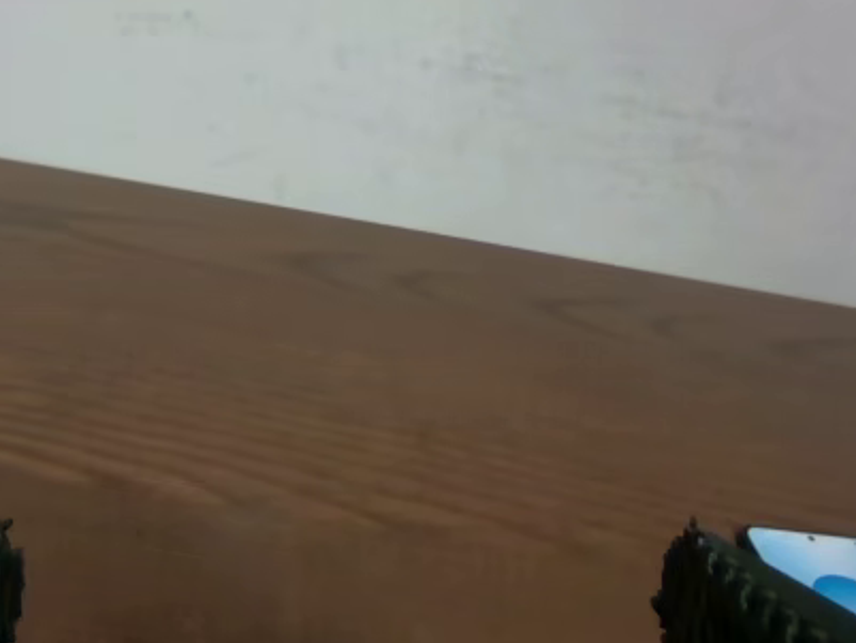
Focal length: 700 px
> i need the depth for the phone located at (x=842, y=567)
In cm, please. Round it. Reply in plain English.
34 centimetres or so.
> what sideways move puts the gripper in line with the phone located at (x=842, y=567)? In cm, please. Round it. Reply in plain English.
Something like 25 centimetres to the right.
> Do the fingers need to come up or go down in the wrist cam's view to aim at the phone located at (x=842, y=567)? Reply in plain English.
Needs to go down.
